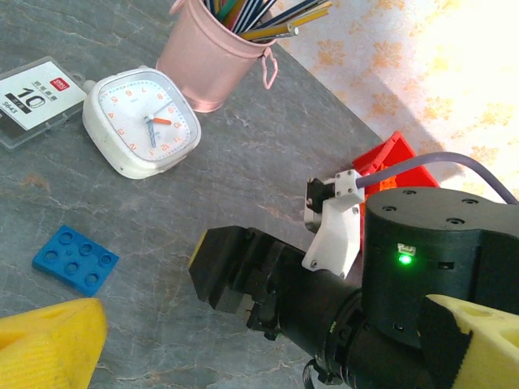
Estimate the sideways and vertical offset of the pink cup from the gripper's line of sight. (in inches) 2.1 in left, then 2.2 in up
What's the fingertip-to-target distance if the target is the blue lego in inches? 7.5 in
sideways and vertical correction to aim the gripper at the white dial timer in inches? 4.4 in left, then 0.2 in up
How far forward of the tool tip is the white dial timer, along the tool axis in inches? 8.7 in
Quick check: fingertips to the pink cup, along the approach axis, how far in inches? 10.8 in
